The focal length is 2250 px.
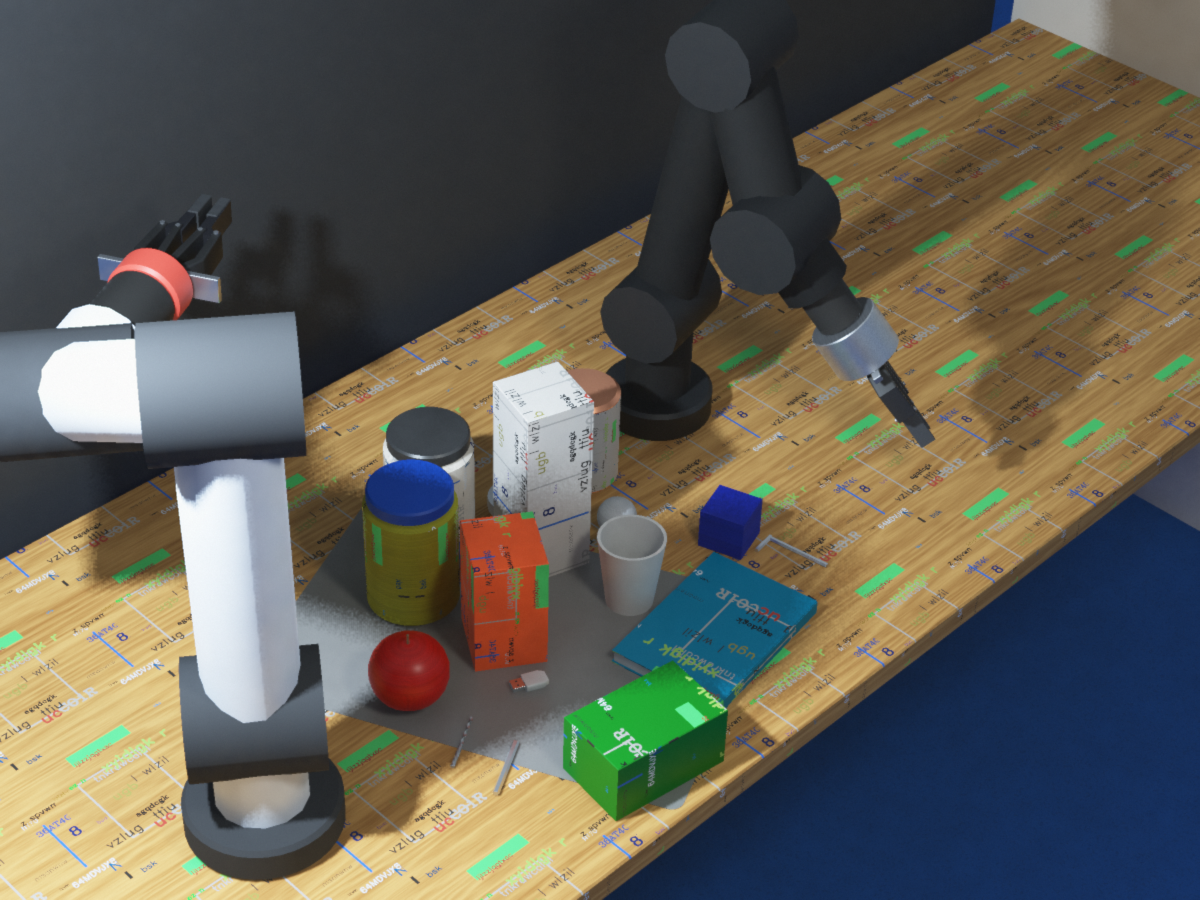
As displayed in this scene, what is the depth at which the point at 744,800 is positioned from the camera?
2.831 m

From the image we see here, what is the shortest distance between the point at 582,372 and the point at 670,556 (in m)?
0.207

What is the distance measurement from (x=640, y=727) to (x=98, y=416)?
0.542 m

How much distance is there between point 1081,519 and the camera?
2.272 meters

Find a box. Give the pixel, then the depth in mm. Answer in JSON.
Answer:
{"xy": [644, 739], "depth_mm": 1919}

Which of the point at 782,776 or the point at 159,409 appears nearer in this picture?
the point at 159,409

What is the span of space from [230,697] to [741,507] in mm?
615

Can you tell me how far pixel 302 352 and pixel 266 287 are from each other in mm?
112

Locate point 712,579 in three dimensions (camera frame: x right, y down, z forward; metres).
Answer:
(0.108, 0.124, 2.155)

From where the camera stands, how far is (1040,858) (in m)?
2.769

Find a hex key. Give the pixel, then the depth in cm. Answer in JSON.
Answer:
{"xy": [790, 549], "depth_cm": 221.1}

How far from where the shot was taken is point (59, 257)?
2122mm

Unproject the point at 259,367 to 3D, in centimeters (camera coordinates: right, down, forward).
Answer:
(-23.9, -5.8, 157.6)

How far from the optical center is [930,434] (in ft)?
7.199

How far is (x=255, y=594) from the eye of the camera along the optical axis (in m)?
1.704

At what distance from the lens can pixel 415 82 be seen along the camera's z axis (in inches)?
92.98

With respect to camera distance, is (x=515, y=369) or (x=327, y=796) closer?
(x=327, y=796)

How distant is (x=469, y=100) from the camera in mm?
2436
